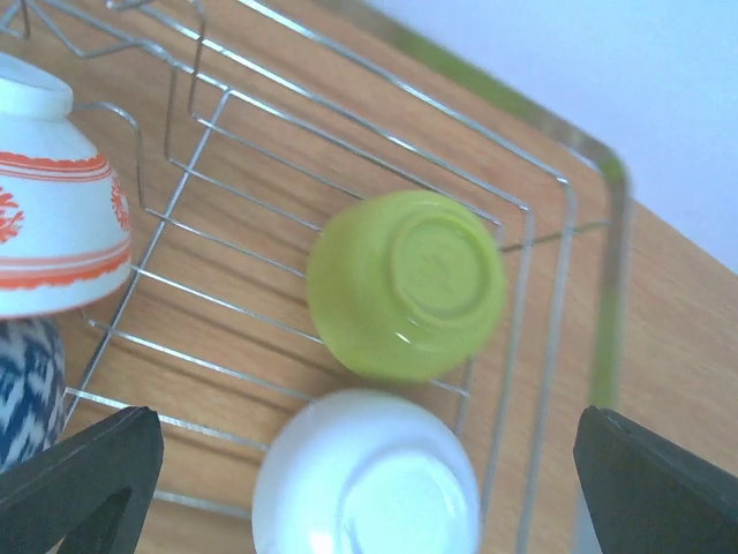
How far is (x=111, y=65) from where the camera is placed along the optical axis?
0.872ft

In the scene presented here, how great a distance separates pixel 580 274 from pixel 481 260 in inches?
6.59

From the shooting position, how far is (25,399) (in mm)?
142

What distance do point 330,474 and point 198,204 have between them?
169 mm

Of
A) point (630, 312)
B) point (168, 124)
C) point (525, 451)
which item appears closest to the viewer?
point (168, 124)

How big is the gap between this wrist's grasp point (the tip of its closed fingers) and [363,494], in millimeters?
99

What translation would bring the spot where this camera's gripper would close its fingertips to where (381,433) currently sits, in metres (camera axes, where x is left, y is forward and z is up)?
(-0.006, 0.100, -0.035)

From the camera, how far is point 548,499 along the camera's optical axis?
30.1cm

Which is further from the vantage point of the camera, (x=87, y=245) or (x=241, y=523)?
(x=241, y=523)

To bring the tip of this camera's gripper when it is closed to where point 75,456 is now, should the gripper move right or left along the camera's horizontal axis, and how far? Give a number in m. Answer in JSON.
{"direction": "left", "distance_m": 0.045}

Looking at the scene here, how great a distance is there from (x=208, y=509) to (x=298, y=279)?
5.17 inches

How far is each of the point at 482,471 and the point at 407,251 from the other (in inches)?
6.46

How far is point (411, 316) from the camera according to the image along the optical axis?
21.4 cm

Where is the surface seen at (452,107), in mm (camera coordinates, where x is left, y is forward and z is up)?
(-67, 350, 128)

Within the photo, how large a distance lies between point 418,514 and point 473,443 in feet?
0.389

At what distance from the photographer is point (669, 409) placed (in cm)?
36.0

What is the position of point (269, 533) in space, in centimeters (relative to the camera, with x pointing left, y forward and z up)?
(4.0, 18.5, -10.7)

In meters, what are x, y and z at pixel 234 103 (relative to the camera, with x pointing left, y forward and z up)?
(0.083, 0.288, 0.109)

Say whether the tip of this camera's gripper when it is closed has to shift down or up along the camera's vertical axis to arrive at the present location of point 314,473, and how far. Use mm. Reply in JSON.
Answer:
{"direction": "down", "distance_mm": 48}

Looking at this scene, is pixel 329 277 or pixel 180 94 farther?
pixel 180 94

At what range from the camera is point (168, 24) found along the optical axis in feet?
0.924

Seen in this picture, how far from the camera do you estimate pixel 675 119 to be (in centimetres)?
32.1

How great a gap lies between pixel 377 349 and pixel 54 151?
152 mm

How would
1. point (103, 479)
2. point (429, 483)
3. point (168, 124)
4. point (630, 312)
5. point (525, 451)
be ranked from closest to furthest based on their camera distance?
point (103, 479)
point (429, 483)
point (168, 124)
point (525, 451)
point (630, 312)

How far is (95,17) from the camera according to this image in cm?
26.9

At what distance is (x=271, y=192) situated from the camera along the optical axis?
0.930ft
